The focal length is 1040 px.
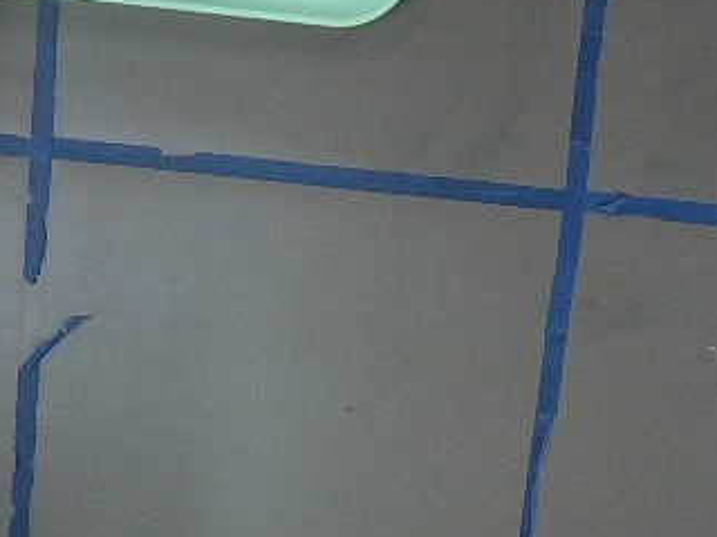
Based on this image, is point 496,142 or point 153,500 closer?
point 496,142

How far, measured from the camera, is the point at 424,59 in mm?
465

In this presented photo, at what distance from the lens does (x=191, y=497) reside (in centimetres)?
50.3

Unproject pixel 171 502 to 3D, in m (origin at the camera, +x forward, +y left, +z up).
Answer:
(0.504, 0.088, -0.111)

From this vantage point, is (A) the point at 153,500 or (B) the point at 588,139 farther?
(A) the point at 153,500

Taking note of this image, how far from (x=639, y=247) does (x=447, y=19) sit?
13.6 centimetres

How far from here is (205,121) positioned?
478mm

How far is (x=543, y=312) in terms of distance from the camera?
1.564 feet

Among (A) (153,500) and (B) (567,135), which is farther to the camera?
(A) (153,500)

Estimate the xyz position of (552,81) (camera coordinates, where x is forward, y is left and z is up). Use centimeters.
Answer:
(46.2, -8.7, 8.4)

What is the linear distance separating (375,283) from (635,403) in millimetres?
134

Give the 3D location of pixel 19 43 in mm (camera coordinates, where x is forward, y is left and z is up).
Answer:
(481, 152, 101)

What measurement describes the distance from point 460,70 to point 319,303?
0.12 m

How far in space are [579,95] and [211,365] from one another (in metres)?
0.21

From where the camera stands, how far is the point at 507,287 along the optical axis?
1.564 feet

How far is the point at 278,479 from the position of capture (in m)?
0.50

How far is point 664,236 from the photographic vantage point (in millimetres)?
467

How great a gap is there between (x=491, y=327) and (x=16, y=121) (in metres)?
0.24

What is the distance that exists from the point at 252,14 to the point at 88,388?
189 mm

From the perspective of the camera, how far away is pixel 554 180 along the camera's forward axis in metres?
0.47

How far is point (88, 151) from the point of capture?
19.08 inches
